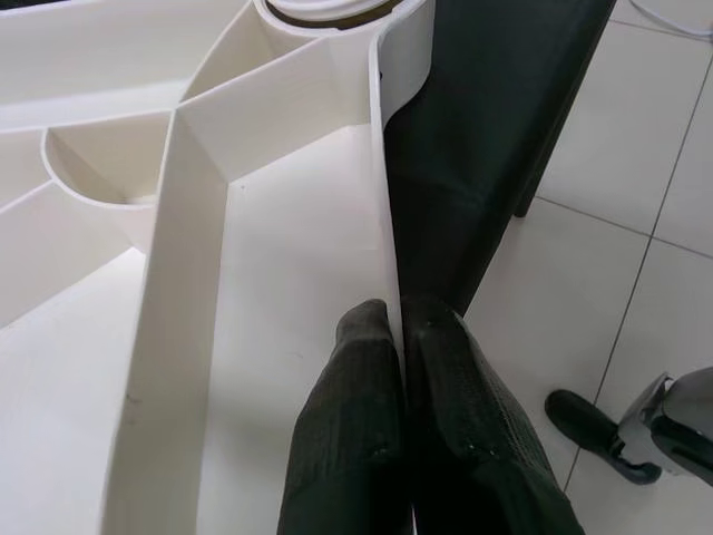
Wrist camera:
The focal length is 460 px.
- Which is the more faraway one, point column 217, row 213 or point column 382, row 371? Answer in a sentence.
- The more distant is point column 217, row 213.
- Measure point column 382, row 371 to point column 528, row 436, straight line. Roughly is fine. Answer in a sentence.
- The distance is about 2 cm.
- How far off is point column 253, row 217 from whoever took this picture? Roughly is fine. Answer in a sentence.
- The camera is 16 cm from point column 253, row 217.
